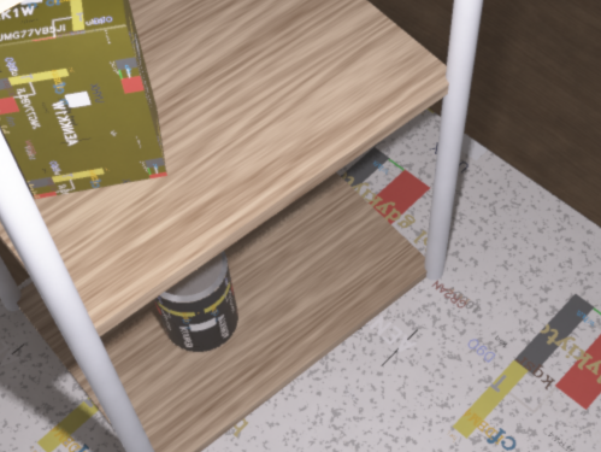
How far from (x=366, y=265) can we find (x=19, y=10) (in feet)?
1.651

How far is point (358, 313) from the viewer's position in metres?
1.008

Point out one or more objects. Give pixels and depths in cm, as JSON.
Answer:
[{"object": "can", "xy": [200, 307], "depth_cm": 91.7}, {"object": "box", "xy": [71, 84], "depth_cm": 65.4}]

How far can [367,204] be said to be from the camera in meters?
1.080

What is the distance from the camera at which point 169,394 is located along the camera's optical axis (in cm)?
97.0

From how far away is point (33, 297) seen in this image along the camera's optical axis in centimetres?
103.7

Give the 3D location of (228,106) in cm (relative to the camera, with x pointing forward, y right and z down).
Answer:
(78.4, -5.6, -9.2)

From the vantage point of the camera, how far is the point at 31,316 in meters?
1.024

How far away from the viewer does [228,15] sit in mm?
837

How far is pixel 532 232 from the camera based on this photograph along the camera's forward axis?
41.97 inches

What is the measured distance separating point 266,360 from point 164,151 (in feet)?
0.978

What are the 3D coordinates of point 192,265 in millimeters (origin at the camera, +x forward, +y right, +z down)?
(714, -76, 28)

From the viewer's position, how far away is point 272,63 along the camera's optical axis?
0.807 m
